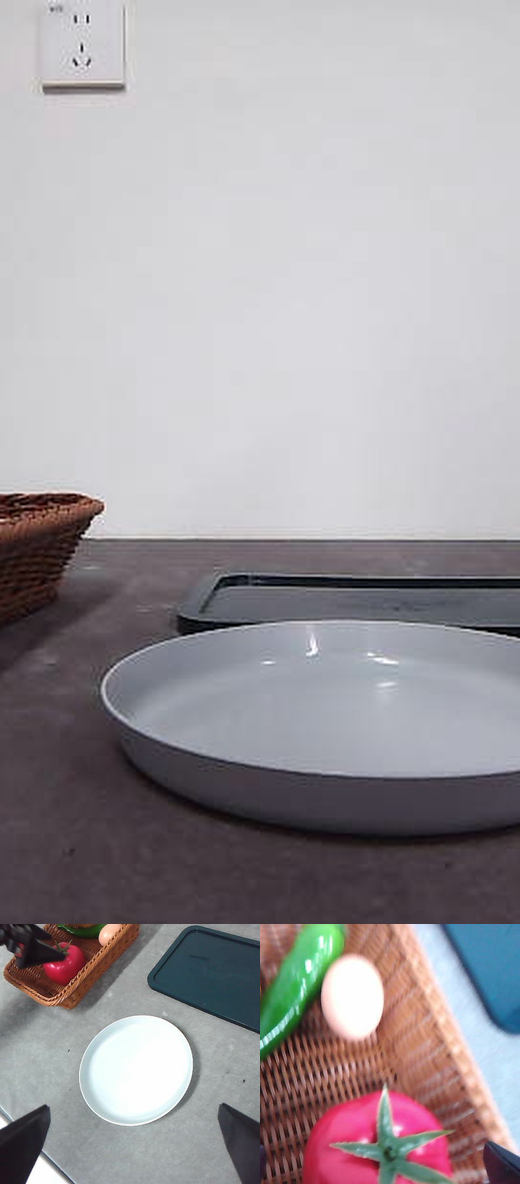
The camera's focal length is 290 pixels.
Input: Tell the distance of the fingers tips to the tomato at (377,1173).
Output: 1.3cm
